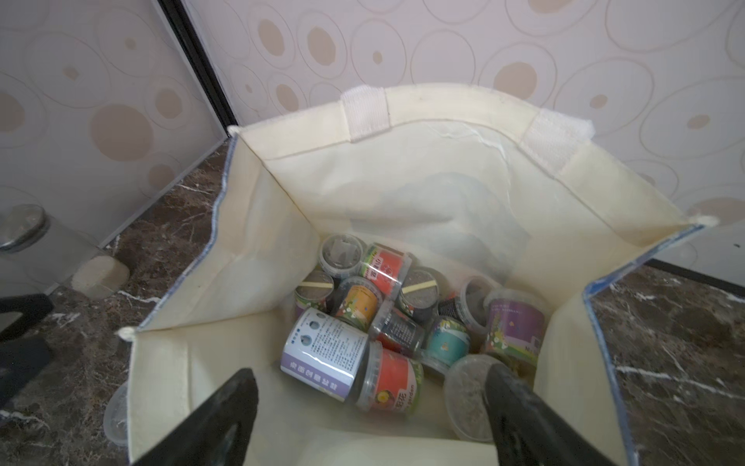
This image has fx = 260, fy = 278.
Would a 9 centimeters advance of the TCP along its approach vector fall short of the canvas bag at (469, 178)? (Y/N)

Y

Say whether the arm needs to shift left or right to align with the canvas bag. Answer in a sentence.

For alignment with the canvas bag, the direction of travel is right.

